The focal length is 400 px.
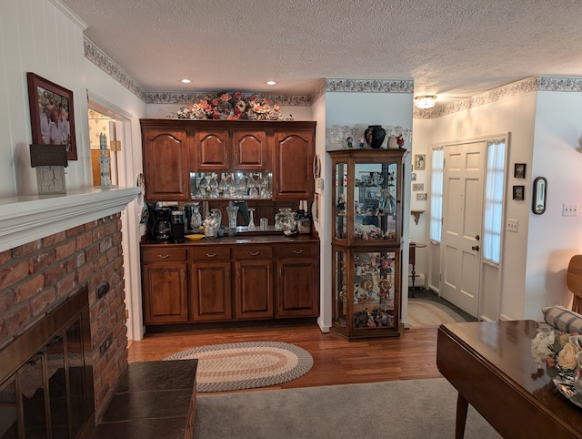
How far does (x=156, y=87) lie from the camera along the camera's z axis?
422 centimetres

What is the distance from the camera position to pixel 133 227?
387 centimetres

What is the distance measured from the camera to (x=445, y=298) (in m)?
5.30

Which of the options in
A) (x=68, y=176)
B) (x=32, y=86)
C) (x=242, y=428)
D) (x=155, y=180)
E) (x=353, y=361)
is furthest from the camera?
(x=155, y=180)

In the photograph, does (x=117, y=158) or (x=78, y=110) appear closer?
(x=78, y=110)

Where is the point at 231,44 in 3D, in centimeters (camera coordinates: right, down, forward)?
(-42, -122, 279)

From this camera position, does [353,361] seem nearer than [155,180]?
Yes

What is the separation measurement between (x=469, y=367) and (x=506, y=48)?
226 centimetres

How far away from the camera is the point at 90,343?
2043mm

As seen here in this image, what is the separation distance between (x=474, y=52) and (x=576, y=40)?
633 mm

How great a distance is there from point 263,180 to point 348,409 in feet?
8.45

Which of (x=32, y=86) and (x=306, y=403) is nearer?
(x=32, y=86)

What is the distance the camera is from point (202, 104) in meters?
4.23

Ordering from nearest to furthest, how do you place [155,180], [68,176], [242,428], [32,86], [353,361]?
[32,86] < [68,176] < [242,428] < [353,361] < [155,180]

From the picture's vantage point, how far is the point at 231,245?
4160 mm

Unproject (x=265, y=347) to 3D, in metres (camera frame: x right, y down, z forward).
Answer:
(-0.24, 1.22, 3.81)

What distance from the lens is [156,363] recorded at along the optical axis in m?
2.77

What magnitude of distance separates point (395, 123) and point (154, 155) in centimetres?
253

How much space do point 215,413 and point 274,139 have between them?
108 inches

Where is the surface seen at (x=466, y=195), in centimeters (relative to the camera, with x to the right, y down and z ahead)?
(214, -29, 487)

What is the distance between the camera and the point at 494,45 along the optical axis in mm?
2822

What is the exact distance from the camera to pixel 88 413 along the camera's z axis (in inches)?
77.6

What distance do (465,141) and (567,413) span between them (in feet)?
12.6
